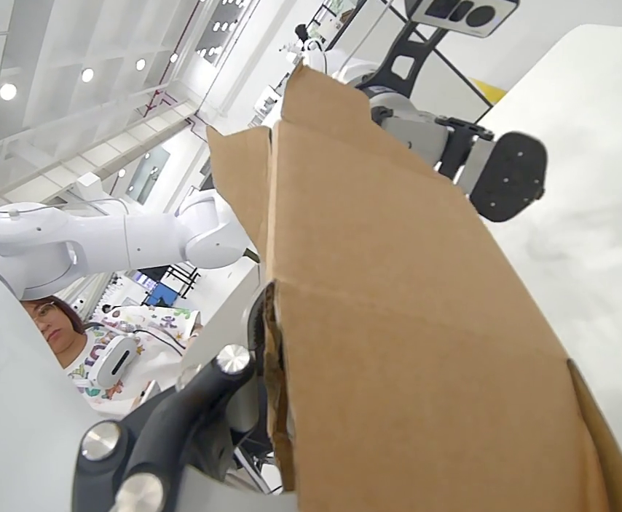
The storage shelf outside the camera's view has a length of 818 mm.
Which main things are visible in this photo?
The photo shows a cardboard box, robotic arms and grippers, a person in a patterned top, white surfaces and ceiling lights.

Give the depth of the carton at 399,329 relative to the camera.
7.8 cm.

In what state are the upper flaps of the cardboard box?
They are open.

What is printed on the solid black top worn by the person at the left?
The top is not black; it is white with a colourful pattern.

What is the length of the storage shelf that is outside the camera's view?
The storage shelf has a length of 818 mm.

